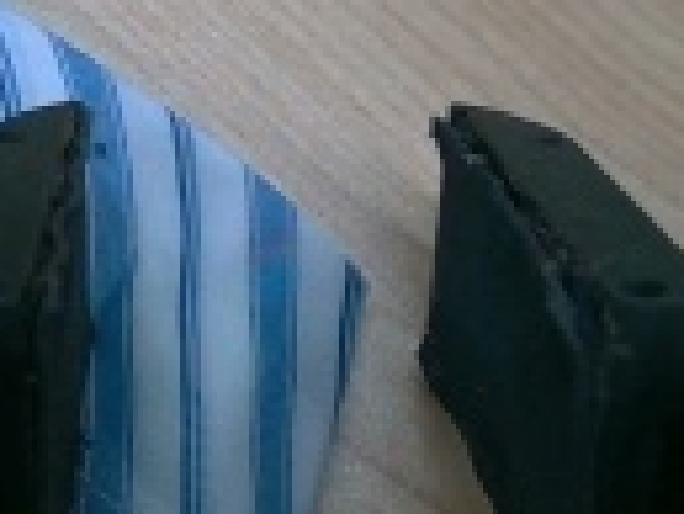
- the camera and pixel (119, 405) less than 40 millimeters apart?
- No.
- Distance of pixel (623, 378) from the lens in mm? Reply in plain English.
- Depth: 73 millimeters.
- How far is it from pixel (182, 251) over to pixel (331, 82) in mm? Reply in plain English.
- roughly 34 millimeters
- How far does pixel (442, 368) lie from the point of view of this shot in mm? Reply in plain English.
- Approximately 114 millimeters.
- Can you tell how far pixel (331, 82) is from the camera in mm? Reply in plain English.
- Around 123 millimeters.
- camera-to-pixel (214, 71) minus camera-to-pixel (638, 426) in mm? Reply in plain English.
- It's 48 millimeters deeper.
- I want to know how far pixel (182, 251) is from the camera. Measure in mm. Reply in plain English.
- Close to 97 millimeters.
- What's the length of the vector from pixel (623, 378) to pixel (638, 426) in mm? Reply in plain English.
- About 4 millimeters.
